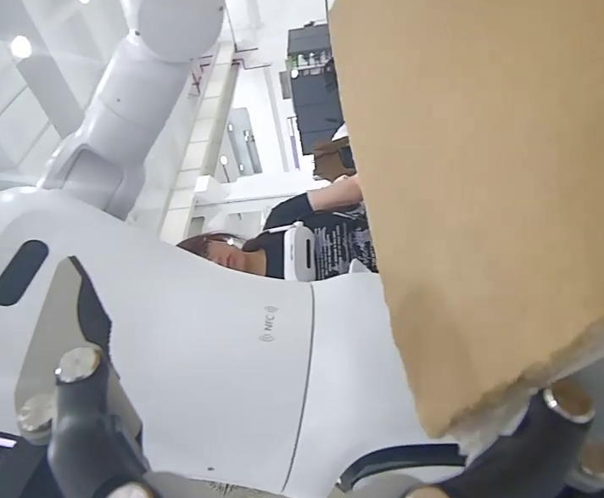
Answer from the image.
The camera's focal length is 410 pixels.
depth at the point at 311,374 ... 35.2 cm
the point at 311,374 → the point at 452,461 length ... 13.2 cm
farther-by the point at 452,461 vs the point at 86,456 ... 25.6 cm
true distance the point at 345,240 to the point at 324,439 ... 70.0 cm
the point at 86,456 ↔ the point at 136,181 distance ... 51.6 cm
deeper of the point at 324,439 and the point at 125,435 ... The point at 324,439
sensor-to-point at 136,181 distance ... 53.1 cm
